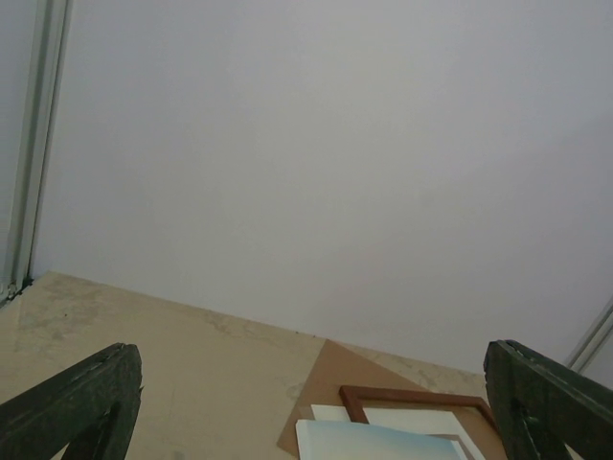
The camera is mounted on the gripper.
Measure the spot at pixel [275, 90] to the spot at pixel [317, 441], straight line. [centimeters]
Answer:
53.6 cm
How far into the scene is the spot at pixel [444, 427], counting from the camera, in centimeters?
Answer:
66.6 cm
Please compute the straight-line distance between the spot at pixel [193, 80] and the spot at pixel [373, 361]. [centimeters]
Answer:
62.5 cm
